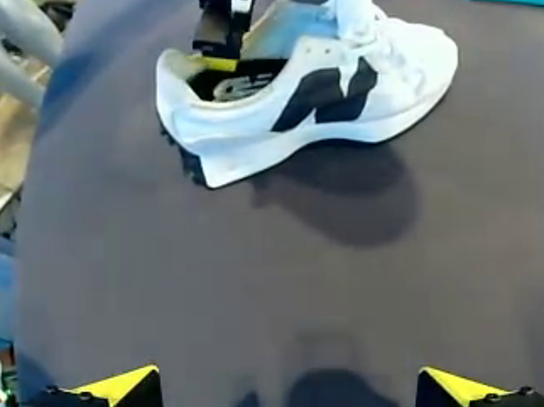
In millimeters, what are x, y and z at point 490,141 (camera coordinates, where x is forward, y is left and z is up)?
(306, -217, 69)

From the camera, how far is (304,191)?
311 mm

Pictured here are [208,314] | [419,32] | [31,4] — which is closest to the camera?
[208,314]

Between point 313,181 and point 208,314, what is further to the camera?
point 313,181

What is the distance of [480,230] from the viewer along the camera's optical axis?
27.2cm

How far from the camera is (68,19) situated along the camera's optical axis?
1975 millimetres

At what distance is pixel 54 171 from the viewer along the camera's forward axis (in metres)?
0.375

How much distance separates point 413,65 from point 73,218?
369mm

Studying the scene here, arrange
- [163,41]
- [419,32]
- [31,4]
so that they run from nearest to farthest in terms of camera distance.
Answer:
[419,32] → [163,41] → [31,4]

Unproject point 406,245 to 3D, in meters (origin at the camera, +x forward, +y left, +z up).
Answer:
(0.277, -0.111, -0.033)

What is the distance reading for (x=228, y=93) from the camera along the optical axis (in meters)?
0.296

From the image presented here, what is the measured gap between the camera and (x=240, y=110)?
0.258 m

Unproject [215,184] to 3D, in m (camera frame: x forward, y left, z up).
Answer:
(0.320, 0.051, 0.017)

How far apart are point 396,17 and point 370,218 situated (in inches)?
11.29

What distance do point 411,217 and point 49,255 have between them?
1.195ft

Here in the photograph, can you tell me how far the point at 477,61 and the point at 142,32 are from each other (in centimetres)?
45.0

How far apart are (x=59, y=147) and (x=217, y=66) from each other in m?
0.254

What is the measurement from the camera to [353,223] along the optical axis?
292mm

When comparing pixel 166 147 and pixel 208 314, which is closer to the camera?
pixel 208 314

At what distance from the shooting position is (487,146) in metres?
0.304

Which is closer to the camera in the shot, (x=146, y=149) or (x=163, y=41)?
(x=146, y=149)

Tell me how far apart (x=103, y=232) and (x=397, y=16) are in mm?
432

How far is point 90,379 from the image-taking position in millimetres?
268
